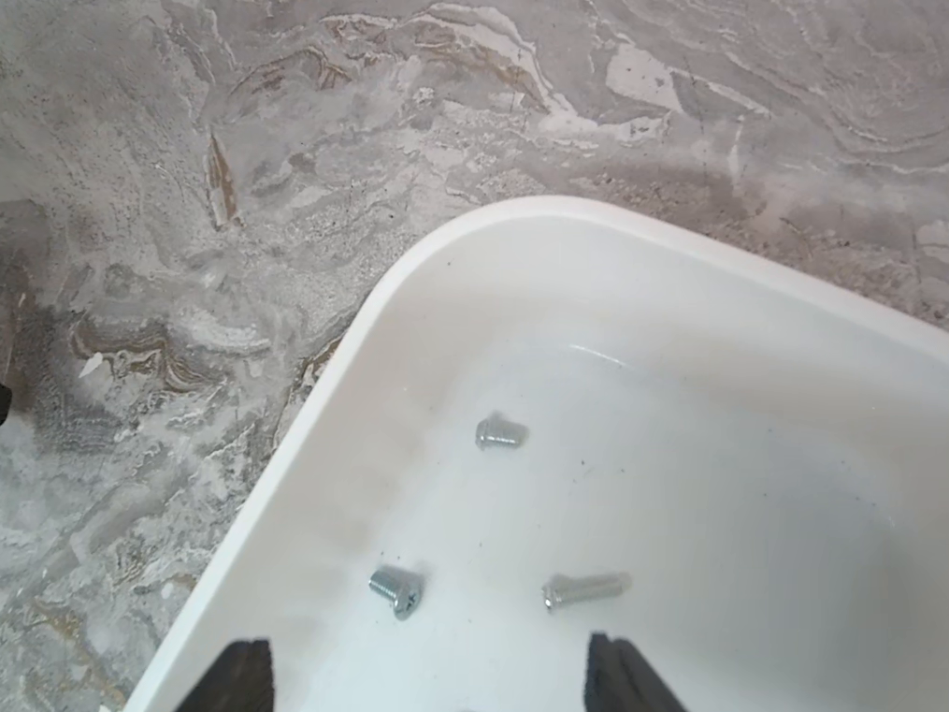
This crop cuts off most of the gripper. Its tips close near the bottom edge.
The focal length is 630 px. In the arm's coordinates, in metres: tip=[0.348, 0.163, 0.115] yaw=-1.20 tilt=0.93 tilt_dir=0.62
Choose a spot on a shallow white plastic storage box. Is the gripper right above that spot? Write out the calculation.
Shallow white plastic storage box: pixel (542, 210)
Where the gripper would land: (544, 646)
Error right in the image: about 0.016 m
Error up in the image: about 0.097 m
Image right, in the arm's axes = (cos(yaw), sin(yaw)) = (cos(-1.20), sin(-1.20)) = (0.362, -0.932)
Image up, in the arm's axes = (-sin(yaw), cos(yaw)) = (0.932, 0.362)
Move = error right * image right + error up * image up = 0.016 * (0.362, -0.932) + 0.097 * (0.932, 0.362) = (0.096, 0.020) m
Target = tip + move = (0.348, 0.163) + (0.096, 0.020) = (0.444, 0.183) m
Length of the move = sqrt(0.096^2 + 0.020^2) = 0.098 m
Lined up (within 0.02 m)? 0.098 >= 0.02, so no
